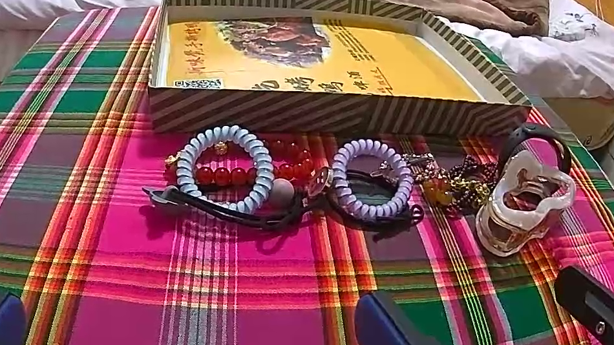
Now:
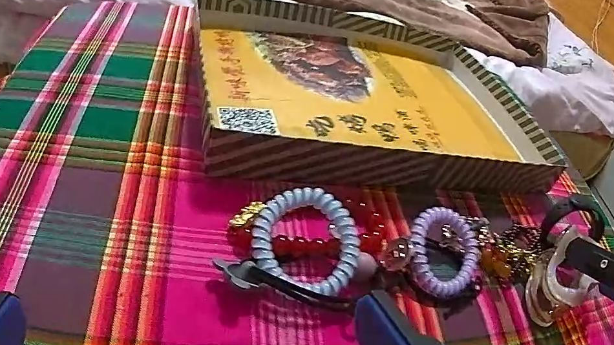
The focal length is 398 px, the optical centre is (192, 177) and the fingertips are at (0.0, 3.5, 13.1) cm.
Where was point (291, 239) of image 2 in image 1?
[214, 169]
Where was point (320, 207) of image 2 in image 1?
[238, 141]
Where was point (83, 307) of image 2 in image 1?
[40, 228]
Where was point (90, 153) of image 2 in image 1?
[63, 123]
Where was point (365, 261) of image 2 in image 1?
[281, 185]
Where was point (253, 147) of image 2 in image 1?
[186, 101]
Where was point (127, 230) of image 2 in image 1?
[83, 174]
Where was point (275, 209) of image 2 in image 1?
[197, 145]
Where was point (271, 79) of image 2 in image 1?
[228, 55]
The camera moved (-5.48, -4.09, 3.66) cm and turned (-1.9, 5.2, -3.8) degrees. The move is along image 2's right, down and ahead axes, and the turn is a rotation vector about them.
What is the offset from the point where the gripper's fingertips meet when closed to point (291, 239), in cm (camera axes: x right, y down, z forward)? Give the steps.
In image 1: (214, 169)
Lens distortion: small
Without the rotation = (214, 169) rotated by (1.9, -5.2, 3.8) degrees = (179, 156)
Shift in x = 179 − 291 = -112 px
Pixels from centre = 179 − 192 = -13 px
Depth = (focal length × move right − pixels from centre × move ahead) / shift = (398 × (-5.48) − (-13) × 3.66) / (-112) = (-2181.04 − (-47.58)) / (-112) = -2133.46 / (-112) = 19.0 cm
Right of the camera ≈ 4.9 cm
Down from the camera ≈ 3.0 cm
From the fingertips = (right, down, depth) − fingertips = (4.9, 3.0, 19.0) − (0.0, 3.5, 13.1) = (4.9, -0.5, 5.9) cm
Is that point where the fingertips would close? no
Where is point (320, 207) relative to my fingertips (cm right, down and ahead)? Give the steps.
In image 1: (238, 141)
Lens distortion: small
Without the rotation = (238, 141) rotated by (1.9, -5.2, 3.8) degrees = (205, 130)
Shift in x = 205 − 320 = -115 px
Pixels from centre = 205 − 192 = 13 px
Depth = (focal length × move right − pixels from centre × move ahead) / shift = (398 × (-5.48) − 13 × 3.66) / (-115) = (-2181.04 − 47.58) / (-115) = -2228.62 / (-115) = 19.4 cm
Right of the camera ≈ 6.4 cm
Down from the camera ≈ 1.5 cm
From the fingertips = (right, down, depth) − fingertips = (6.4, 1.5, 19.4) − (0.0, 3.5, 13.1) = (6.4, -2.0, 6.3) cm
Is that point where the fingertips would close? no
